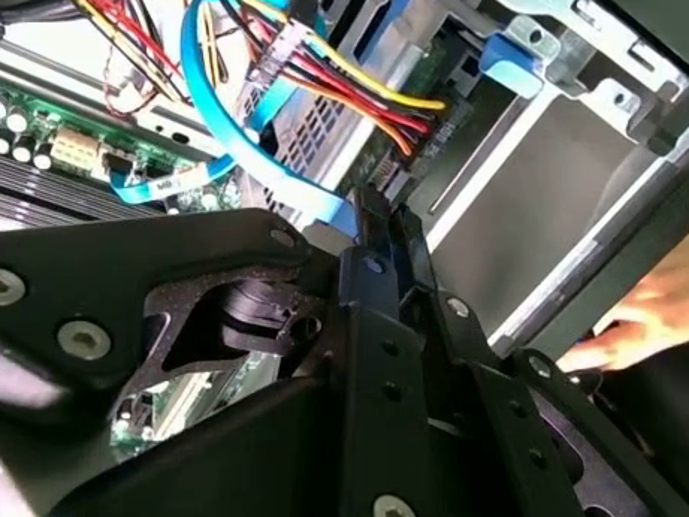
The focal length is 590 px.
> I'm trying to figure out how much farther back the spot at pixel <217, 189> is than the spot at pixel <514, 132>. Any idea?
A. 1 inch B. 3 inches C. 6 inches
C
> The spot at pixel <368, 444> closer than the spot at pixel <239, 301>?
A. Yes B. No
A
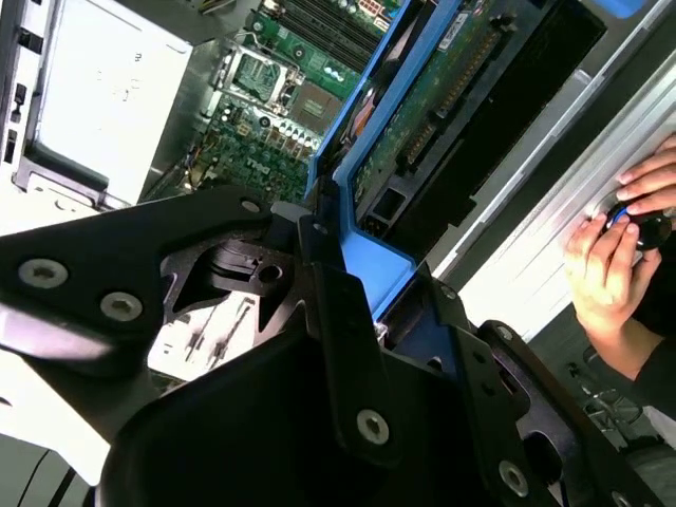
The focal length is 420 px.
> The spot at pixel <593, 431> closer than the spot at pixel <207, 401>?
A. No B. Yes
A
